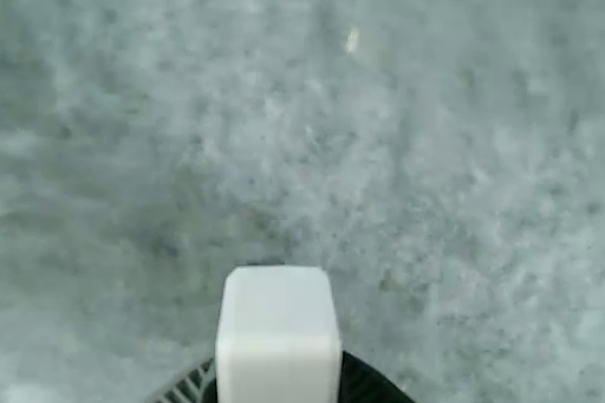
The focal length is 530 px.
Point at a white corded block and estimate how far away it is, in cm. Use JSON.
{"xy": [278, 356], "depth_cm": 10.1}
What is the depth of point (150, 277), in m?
0.138
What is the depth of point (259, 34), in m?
0.115
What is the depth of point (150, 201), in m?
0.130
